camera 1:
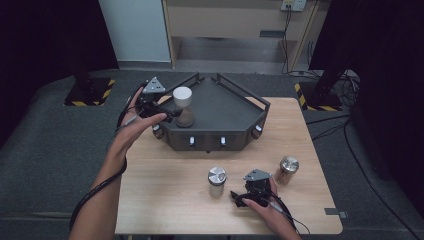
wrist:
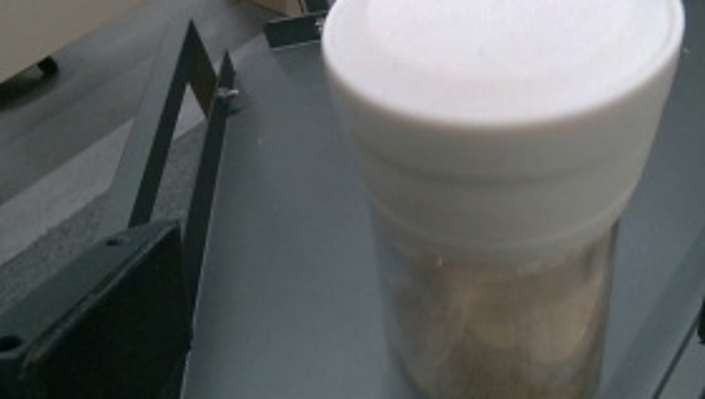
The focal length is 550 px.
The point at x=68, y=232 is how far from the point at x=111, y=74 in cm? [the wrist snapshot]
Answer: Looks like 78 cm.
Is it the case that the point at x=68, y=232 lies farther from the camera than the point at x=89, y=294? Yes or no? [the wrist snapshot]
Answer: Yes
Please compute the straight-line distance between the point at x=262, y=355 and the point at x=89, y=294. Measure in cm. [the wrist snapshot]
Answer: My estimate is 17 cm.
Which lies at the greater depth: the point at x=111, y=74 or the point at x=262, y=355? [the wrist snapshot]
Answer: That would be the point at x=111, y=74.
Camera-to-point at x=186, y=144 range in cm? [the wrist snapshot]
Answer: That's 158 cm.
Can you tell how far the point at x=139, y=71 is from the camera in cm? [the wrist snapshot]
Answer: It's roughly 202 cm from the lens.
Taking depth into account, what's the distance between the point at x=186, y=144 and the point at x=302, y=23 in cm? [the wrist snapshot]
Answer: ~131 cm
